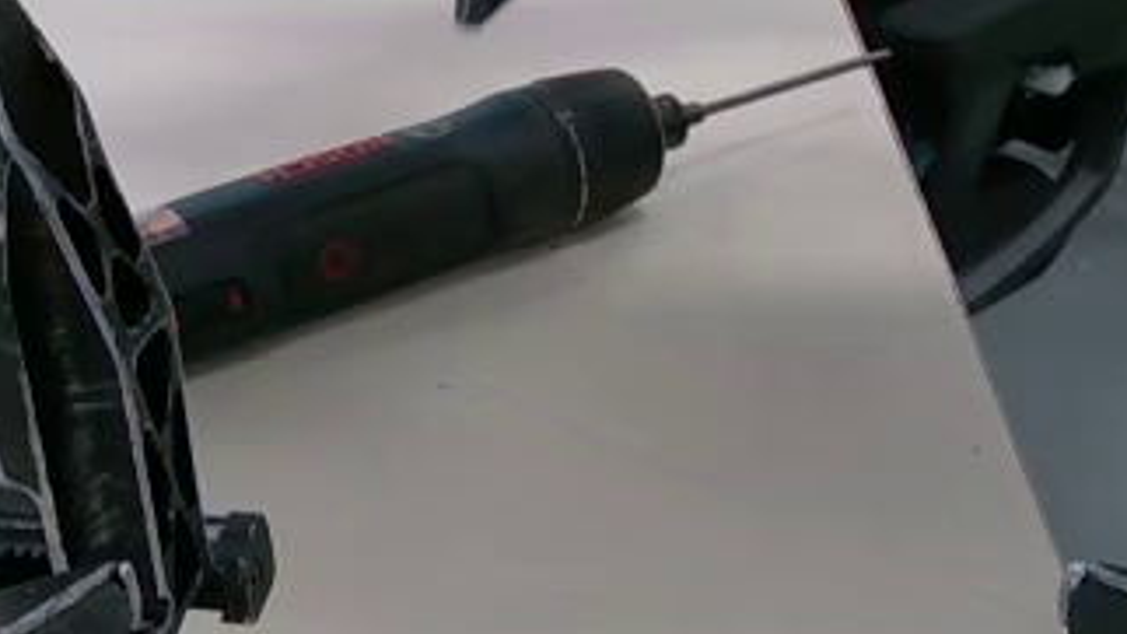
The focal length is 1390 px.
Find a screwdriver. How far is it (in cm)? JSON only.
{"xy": [288, 246], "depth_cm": 31.7}
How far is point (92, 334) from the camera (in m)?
0.14
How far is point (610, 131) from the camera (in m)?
0.35
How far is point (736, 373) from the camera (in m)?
0.31
